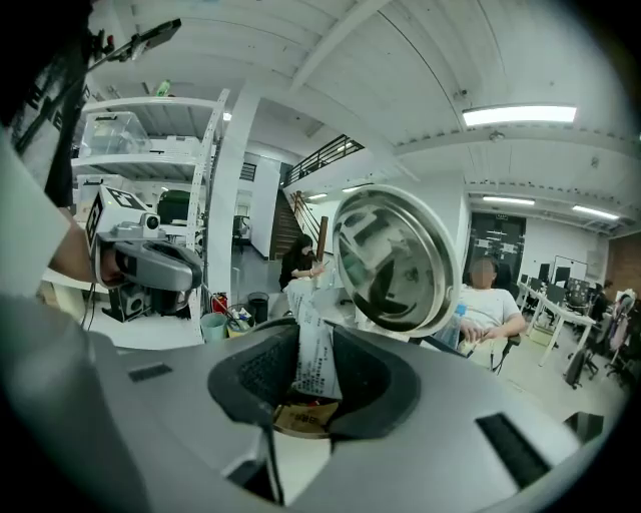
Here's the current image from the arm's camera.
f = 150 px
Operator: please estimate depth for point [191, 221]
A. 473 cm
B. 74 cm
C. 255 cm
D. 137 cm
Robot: B. 74 cm
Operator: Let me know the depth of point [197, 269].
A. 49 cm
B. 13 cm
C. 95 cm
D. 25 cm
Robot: B. 13 cm
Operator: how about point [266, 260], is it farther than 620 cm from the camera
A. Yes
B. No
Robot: B. No
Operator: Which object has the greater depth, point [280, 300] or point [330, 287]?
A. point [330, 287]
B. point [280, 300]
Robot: A. point [330, 287]
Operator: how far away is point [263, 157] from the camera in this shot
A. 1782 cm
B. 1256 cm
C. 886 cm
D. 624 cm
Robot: D. 624 cm
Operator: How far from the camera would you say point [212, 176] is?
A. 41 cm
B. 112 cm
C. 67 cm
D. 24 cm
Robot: B. 112 cm
